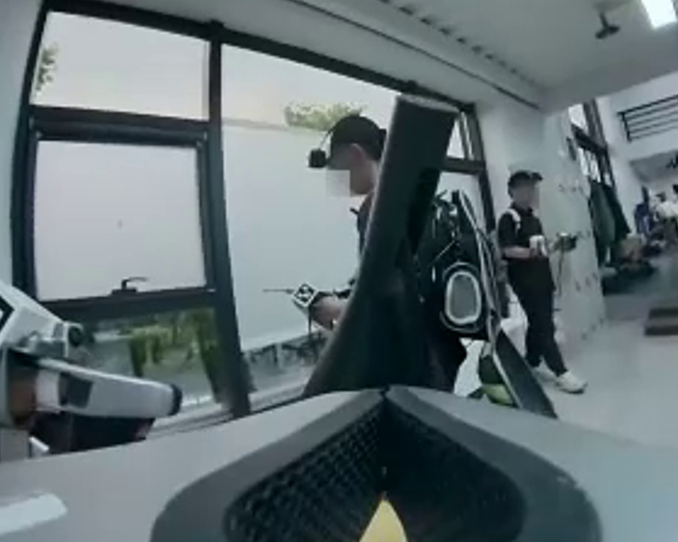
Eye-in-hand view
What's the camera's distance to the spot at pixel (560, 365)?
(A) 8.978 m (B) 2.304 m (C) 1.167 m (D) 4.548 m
(B)
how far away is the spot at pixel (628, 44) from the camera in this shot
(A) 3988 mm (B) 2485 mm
(B)
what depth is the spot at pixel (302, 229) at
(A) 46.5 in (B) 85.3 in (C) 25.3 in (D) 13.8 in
(B)
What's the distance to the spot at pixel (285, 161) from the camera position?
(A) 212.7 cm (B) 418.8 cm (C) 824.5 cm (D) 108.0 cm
(A)
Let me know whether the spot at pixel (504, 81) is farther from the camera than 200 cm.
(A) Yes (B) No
(A)
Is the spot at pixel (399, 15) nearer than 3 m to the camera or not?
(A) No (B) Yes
(B)
